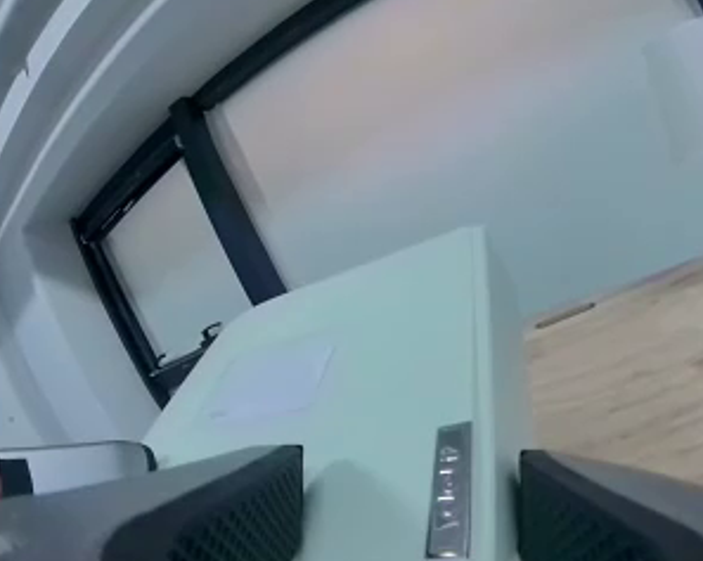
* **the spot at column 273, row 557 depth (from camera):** 8 cm.
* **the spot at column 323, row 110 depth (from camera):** 105 cm.
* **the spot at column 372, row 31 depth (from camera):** 93 cm.
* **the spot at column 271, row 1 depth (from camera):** 86 cm.
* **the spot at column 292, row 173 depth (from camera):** 115 cm.
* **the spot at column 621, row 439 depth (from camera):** 28 cm.
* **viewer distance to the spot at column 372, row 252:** 110 cm.
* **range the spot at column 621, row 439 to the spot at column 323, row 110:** 109 cm.
